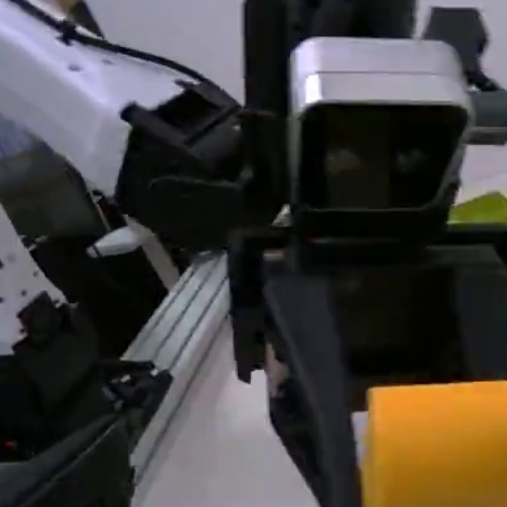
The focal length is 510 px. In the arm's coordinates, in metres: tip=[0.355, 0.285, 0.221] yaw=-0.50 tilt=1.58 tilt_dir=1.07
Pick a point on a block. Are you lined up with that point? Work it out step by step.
Block: pixel (450, 461)
Spot straight below the gripper: (366, 506)
Gap right in the image ~ 0.019 m
Gap up in the image ~ 0.001 m
Image right, in the arm's axes = (cos(yaw), sin(yaw)) = (cos(-0.50), sin(-0.50)) = (0.878, -0.479)
Image up, in the arm's axes = (-sin(yaw), cos(yaw)) = (0.479, 0.878)
Move = gap right * image right + gap up * image up = 0.019 * (0.878, -0.479) + 0.001 * (0.479, 0.878) = (0.017, -0.008) m
Goal = tip + move = (0.355, 0.285) + (0.017, -0.008) = (0.372, 0.277) m
Length of the move = sqrt(0.017**2 + (-0.008)**2) = 0.019 m
Lined up (within 0.02 m)? 0.019 < 0.02, so yes
